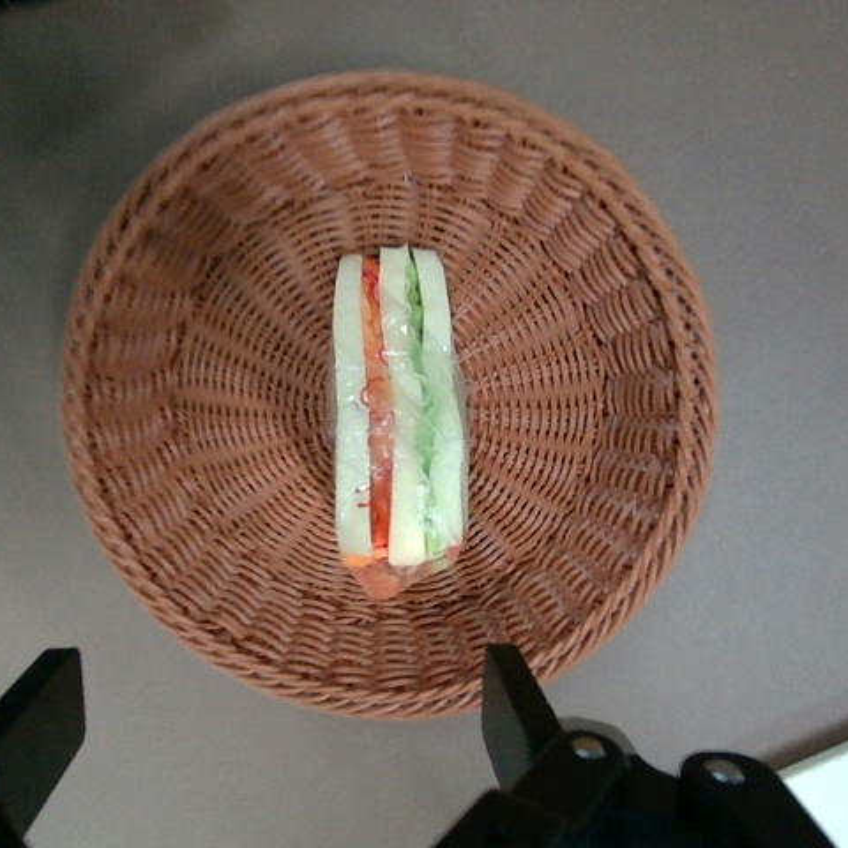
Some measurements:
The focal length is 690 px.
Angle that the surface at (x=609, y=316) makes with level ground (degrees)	63
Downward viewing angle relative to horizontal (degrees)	79
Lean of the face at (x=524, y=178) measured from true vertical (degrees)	37
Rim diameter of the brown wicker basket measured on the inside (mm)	273
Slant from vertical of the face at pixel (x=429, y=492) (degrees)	42
